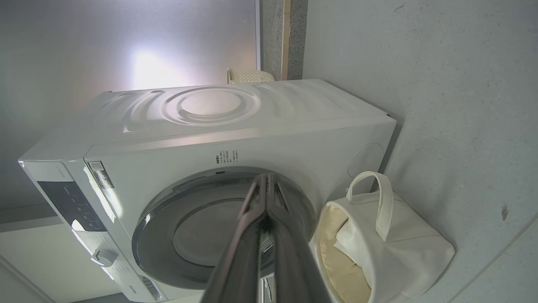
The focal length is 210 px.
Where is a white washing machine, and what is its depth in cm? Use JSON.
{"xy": [143, 168], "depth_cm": 37.1}
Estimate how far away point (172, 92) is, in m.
0.602
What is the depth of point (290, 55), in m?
0.863
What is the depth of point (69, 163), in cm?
33.3
